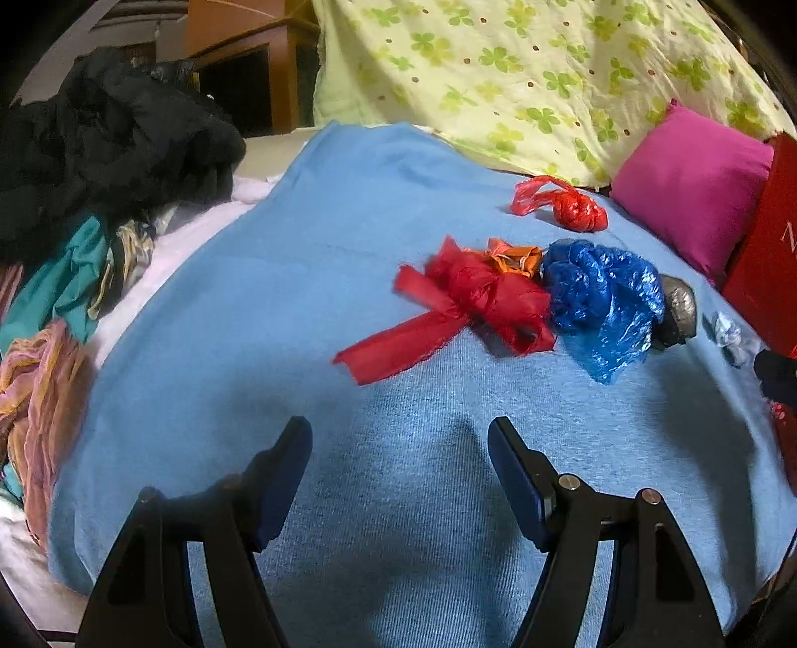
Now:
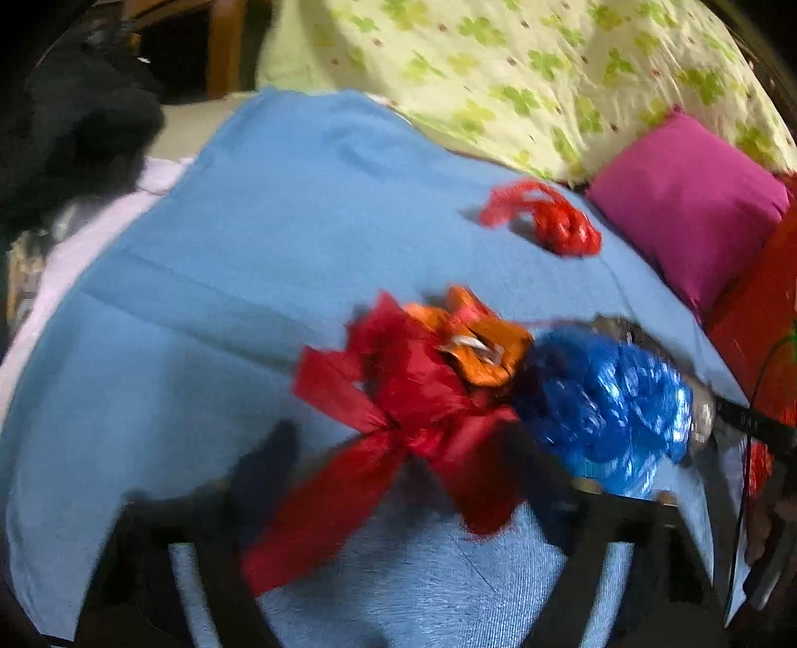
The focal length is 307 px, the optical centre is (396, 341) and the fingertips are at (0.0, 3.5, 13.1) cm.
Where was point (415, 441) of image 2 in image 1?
[475, 299]
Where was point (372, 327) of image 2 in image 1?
[441, 258]
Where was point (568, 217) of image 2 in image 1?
[577, 200]
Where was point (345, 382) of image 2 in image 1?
[427, 283]
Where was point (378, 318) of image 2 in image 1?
[444, 253]
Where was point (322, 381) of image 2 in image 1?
[412, 280]
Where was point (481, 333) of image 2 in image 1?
[510, 254]
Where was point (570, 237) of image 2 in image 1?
[579, 213]
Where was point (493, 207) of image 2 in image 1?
[519, 199]
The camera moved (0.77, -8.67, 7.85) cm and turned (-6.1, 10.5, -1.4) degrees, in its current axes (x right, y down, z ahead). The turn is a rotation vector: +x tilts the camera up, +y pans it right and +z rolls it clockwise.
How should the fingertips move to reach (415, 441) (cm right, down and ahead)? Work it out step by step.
Same point in image 1: (475, 299)
Lens distortion: small
Without the rotation = (475, 299) rotated by (6.1, -10.5, 1.4) degrees = (419, 268)
Parallax in y = 268 − 441 = -173 px
Pixels from centre = 268 − 341 = -73 px
Depth = (focal length × move down − pixels from centre × move ahead) / parallax = (307 × (-8.67) − (-73) × 7.85) / (-173) = (-2661.69 − (-573.05)) / (-173) = -2088.64 / (-173) = 12.1 cm
Right of the camera ≈ 0.8 cm
Down from the camera ≈ 4.1 cm
Offset = (right, down, depth) − fingertips = (0.8, 4.1, 12.1) − (0.0, 3.5, 13.1) = (0.8, 0.6, -1.0) cm
Between the fingers? yes
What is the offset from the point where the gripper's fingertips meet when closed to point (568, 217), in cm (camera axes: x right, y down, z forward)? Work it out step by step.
Same point in image 1: (577, 200)
Lens distortion: too large to triangulate
Depth by eye ≈ 24.5 cm
Right of the camera ≈ 16.6 cm
Down from the camera ≈ -12.0 cm
Offset = (right, down, depth) − fingertips = (16.6, -12.0, 24.5) − (0.0, 3.5, 13.1) = (16.6, -15.5, 11.4) cm
Between the fingers? no
